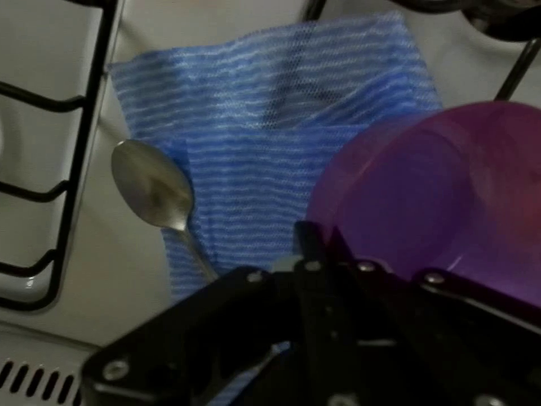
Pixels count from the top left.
Operator: How far does the point at column 315, row 118 lie from the point of view of this shot?
Robot: 23.1 cm.
Operator: I'm trying to figure out if the point at column 381, row 268 or the point at column 196, row 177 is closer to the camera. Which?
Robot: The point at column 381, row 268.
Operator: Using depth, how far is the point at column 540, row 78 from the point at column 185, row 80?
Robot: 23.1 cm.
Operator: Figure out the depth difference between the point at column 540, row 78 and the closer point at column 185, row 80
Robot: 4.6 cm.
Operator: From where this photo was taken, how far away is the point at column 171, row 231?
Robot: 27.3 cm.
Operator: What distance separates the point at column 97, row 110 from the camera?
Robot: 24.7 cm.
Operator: What is the Euclidean distance between the point at column 196, row 177 and the point at column 97, row 110?
Robot: 7.3 cm.
